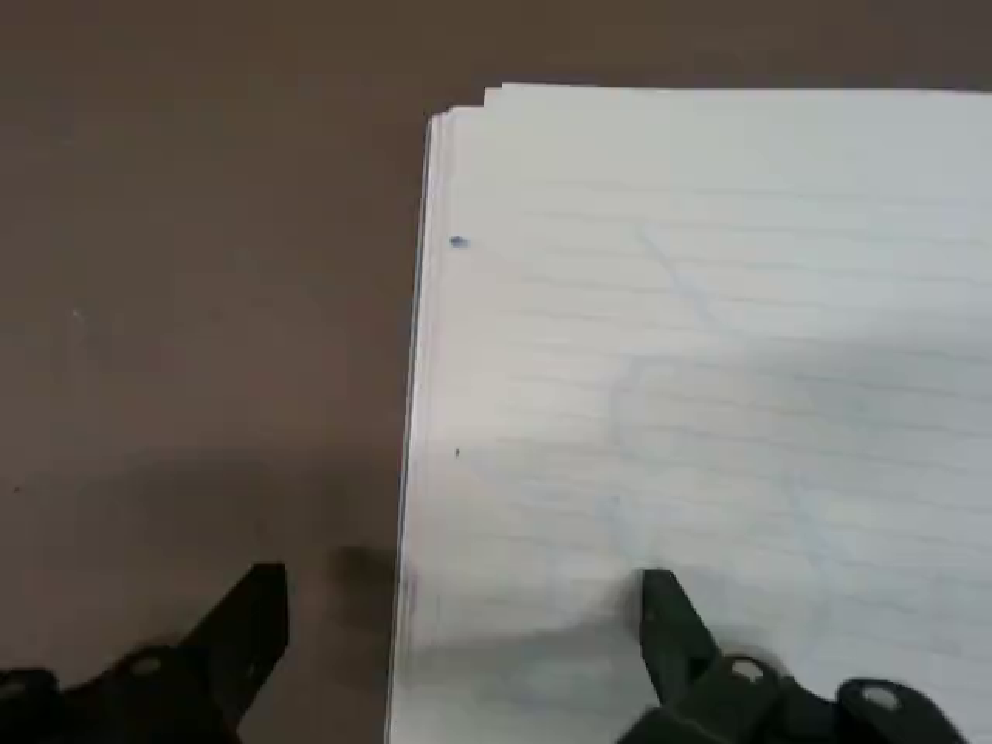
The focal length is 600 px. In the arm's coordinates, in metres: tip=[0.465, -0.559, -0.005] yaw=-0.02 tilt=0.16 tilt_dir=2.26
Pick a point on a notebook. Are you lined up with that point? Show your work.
Notebook: at (704, 337)
Going straight down, the gripper lands at: (466, 575)
Gap right in the picture ≈ 0.058 m
Gap up in the picture ≈ 0.061 m
Picture right, in the arm's axes = (cos(yaw), sin(yaw)) = (cos(-0.02), sin(-0.02)) = (1.000, -0.020)
Picture up, in the arm's axes = (-sin(yaw), cos(yaw)) = (0.020, 1.000)
Move = gap right × picture right + gap up × picture up = 0.058 × (1.000, -0.020) + 0.061 × (0.020, 1.000) = (0.059, 0.060) m
New position = tip + move = (0.465, -0.559) + (0.059, 0.060) = (0.524, -0.499) m
Distance to move = √(0.059² + 0.060²) = 0.084 m
Lined up (within 0.02 m)? 0.084 ≥ 0.02, so no
